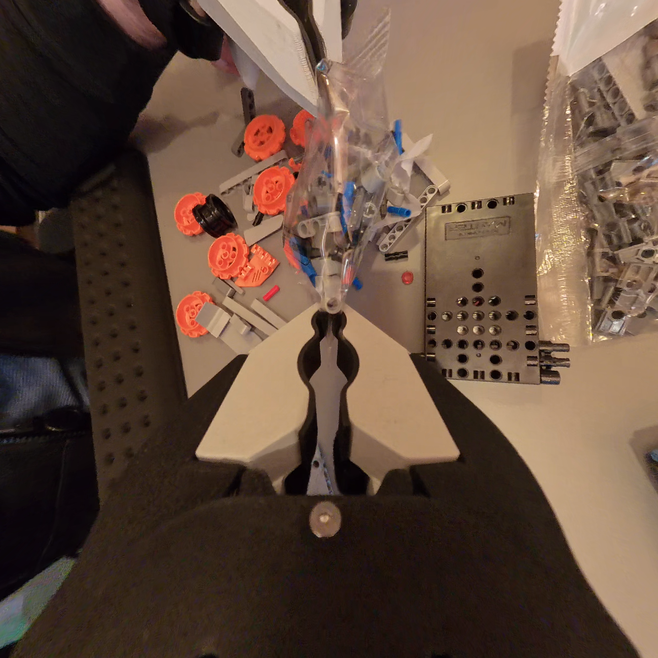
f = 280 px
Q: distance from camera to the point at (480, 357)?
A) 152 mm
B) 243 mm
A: A
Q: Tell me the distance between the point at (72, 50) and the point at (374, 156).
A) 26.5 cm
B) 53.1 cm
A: A
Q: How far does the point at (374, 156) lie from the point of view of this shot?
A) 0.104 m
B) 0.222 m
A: A
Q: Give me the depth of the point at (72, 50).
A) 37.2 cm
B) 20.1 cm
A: B
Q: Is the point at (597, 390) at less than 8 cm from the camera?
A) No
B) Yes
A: A
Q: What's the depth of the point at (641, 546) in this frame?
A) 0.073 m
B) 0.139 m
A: B
